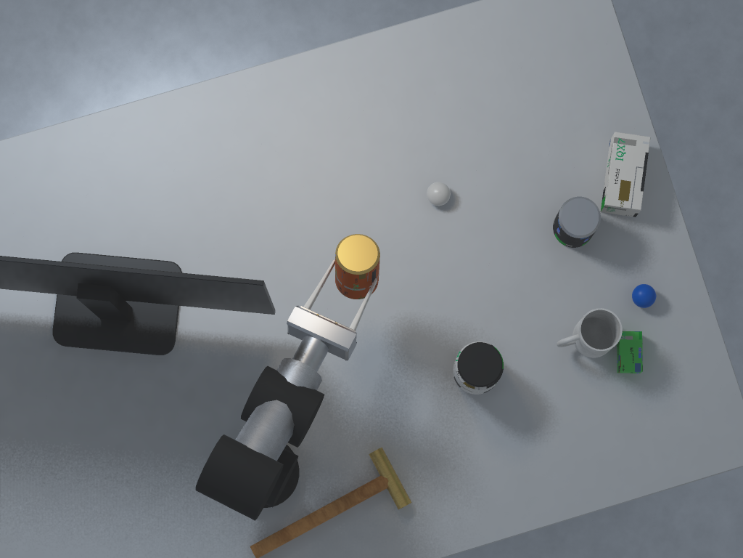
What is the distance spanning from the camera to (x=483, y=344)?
3210mm

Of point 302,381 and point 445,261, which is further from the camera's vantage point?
point 445,261

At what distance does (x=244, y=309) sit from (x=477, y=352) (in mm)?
408

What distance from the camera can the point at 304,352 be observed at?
3.037 meters

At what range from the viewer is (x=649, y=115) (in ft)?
11.136

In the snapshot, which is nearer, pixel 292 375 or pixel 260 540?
pixel 292 375

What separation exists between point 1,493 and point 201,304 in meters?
0.501

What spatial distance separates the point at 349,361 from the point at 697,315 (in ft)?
2.064

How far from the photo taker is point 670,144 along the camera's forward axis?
4.186 m

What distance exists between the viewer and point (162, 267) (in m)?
3.344

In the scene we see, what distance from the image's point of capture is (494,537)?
3.283m

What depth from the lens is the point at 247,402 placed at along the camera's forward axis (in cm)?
298.0

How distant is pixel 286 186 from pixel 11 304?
53.8 cm

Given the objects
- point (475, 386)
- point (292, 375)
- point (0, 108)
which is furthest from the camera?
point (0, 108)

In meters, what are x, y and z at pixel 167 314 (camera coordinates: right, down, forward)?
(-0.365, 0.063, 3.331)

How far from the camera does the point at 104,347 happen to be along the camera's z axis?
3.322 m

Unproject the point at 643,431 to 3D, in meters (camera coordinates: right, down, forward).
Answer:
(0.482, 0.270, 3.310)

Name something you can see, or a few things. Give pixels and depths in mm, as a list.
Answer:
- ball (438, 193): 3330 mm
